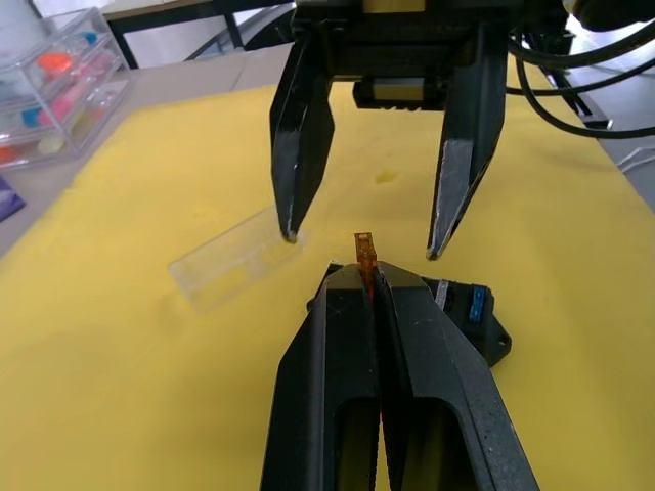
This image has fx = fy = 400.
What's the camera's distance to pixel (13, 124) (centimeters)?
45.8 centimetres
Depth of the blue fuse at pixel (478, 301) from the viewer (centimeters)?
18.5 centimetres
Next: pixel (432, 27) or pixel (475, 408), which is closer to the camera?
pixel (475, 408)
Would you say pixel (301, 189) or pixel (116, 103) is farther from the camera?
pixel (116, 103)
what's the real distance the blue fuse at pixel (478, 301) to pixel (116, 103)
Measure in centimeters.
60.1 centimetres
Estimate the camera's range to pixel (369, 51). Measure in centimeters.
14.1 centimetres
